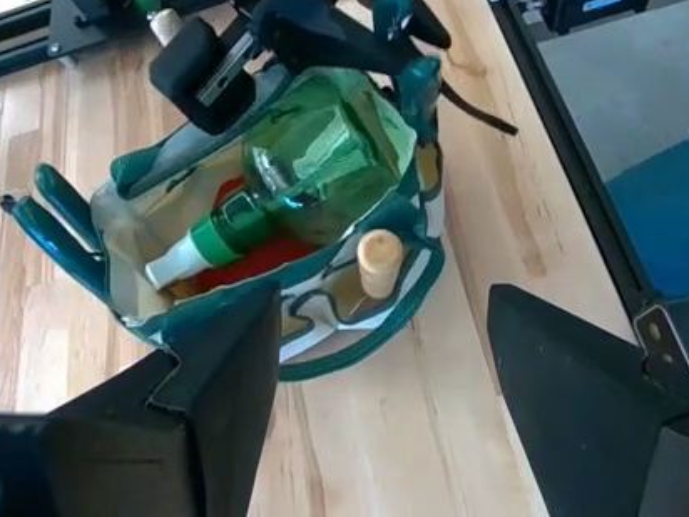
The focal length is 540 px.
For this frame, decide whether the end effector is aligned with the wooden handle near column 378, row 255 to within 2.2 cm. No
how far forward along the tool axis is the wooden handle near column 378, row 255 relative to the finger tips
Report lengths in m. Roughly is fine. Around 0.13 m
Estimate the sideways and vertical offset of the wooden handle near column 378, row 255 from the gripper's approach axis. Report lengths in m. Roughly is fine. Right 0.01 m, down 0.04 m
